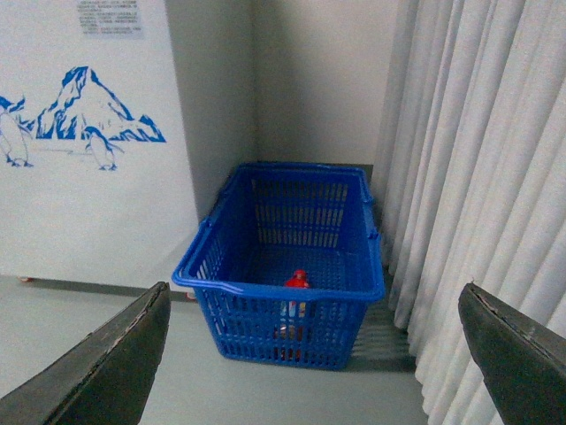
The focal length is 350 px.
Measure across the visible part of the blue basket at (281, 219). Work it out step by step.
Real span ≈ 34.1 cm
Edge pixels: (183, 256), (381, 271)
Apparent span = √((381 − 183)² + (271 − 256)²) = 199 px
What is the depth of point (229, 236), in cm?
78.7
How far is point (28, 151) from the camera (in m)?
0.639
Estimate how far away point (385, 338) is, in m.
0.773
